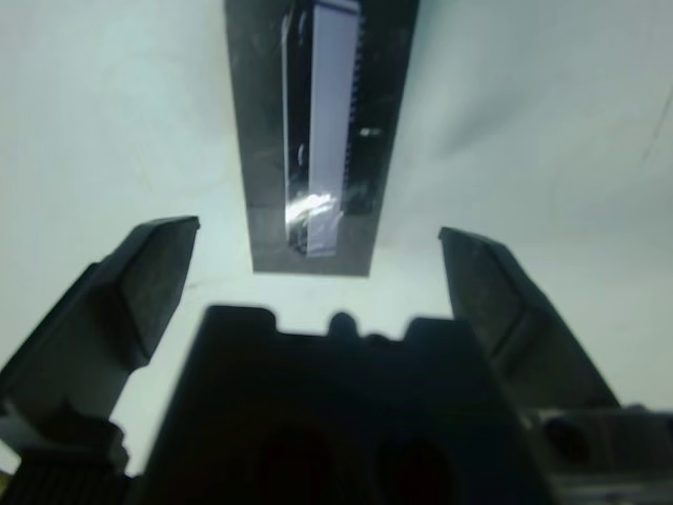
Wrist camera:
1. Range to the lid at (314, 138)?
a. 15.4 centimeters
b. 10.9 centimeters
b
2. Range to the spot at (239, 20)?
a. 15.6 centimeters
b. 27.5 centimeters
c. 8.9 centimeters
c
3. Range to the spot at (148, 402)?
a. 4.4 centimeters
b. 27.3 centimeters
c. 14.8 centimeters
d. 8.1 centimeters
b
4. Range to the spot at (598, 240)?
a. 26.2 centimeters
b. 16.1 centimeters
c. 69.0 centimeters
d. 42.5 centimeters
b
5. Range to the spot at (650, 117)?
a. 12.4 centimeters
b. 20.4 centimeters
a
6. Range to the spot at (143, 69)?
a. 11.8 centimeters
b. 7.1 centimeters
a
